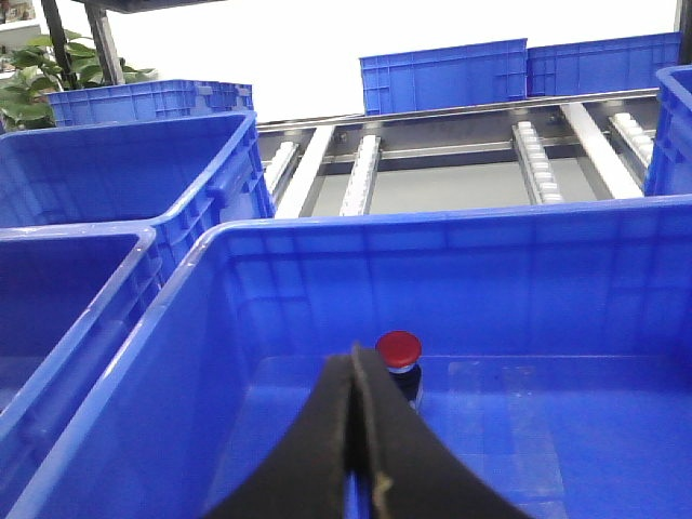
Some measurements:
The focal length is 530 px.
**Tell me whether the red button @ (x=400, y=348) sits left of the fingers. (Y/N)**
N

**How far does the hand need to go straight ahead to be even with the red button @ (x=400, y=348)?**
The axial distance from the jaws to the red button @ (x=400, y=348) is 28.6 centimetres.

